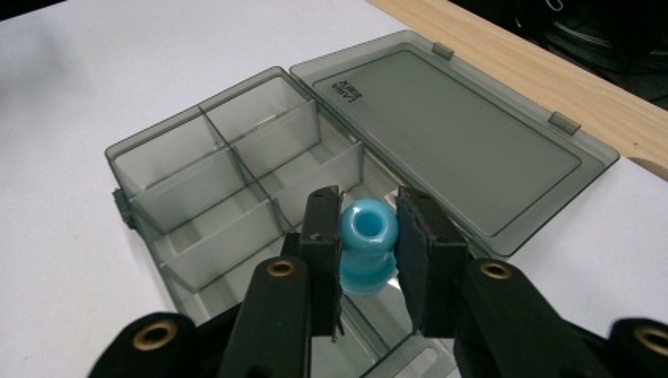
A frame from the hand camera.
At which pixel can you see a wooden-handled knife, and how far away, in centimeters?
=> No wooden-handled knife in view
The blue bead at x=366, y=243 is how far from the point at x=336, y=363 in centimeters?
=> 11.6
